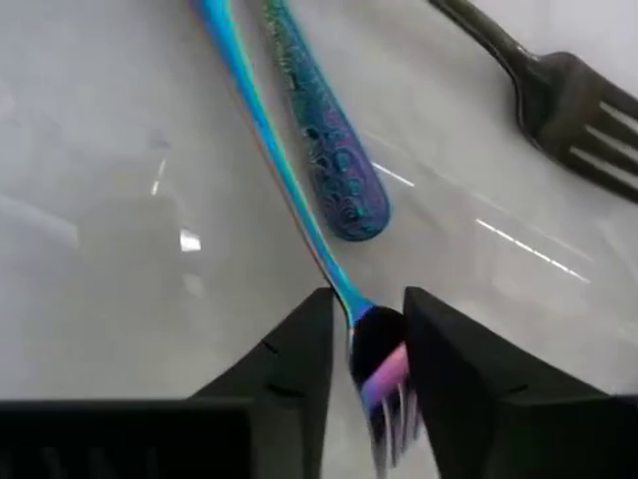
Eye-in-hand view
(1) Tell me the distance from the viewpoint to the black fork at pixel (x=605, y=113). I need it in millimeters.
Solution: From the viewpoint of this photo, the black fork at pixel (x=605, y=113) is 127 mm away.
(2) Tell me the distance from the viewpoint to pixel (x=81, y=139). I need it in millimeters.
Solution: From the viewpoint of this photo, pixel (x=81, y=139) is 115 mm away.
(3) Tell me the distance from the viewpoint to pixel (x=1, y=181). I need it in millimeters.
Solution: From the viewpoint of this photo, pixel (x=1, y=181) is 115 mm away.
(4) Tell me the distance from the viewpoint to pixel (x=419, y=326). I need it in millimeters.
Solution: From the viewpoint of this photo, pixel (x=419, y=326) is 92 mm away.
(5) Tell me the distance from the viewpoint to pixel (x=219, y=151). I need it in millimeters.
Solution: From the viewpoint of this photo, pixel (x=219, y=151) is 119 mm away.
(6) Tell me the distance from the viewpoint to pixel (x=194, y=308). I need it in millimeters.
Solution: From the viewpoint of this photo, pixel (x=194, y=308) is 127 mm away.
